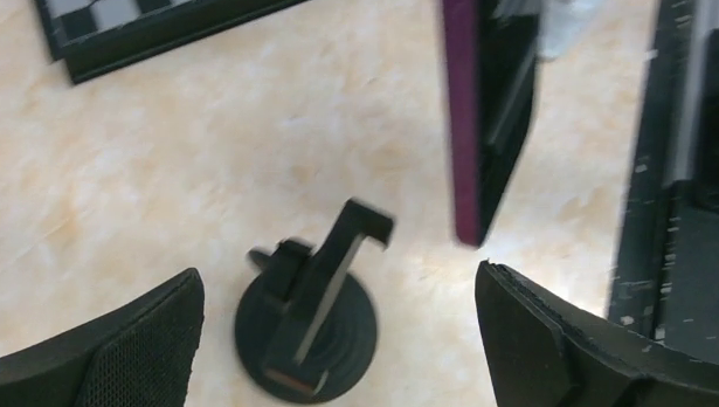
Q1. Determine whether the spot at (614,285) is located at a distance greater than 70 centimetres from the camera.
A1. no

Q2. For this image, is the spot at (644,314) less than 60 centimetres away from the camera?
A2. yes

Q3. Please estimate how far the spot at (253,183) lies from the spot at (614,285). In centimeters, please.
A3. 31.7

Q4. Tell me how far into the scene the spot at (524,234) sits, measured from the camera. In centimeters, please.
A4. 43.1

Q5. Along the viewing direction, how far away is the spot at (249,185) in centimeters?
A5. 44.3

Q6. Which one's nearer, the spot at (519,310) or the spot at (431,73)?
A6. spot at (519,310)

